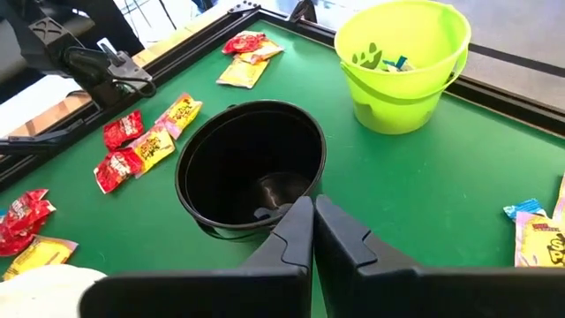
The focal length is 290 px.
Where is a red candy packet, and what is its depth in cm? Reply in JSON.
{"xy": [122, 131], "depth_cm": 50.6}
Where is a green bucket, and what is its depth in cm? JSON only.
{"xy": [418, 30], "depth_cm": 38.2}
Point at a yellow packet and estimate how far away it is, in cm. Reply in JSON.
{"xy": [242, 73], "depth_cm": 53.3}
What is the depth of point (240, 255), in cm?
33.3
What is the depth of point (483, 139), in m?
0.355
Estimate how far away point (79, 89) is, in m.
0.644
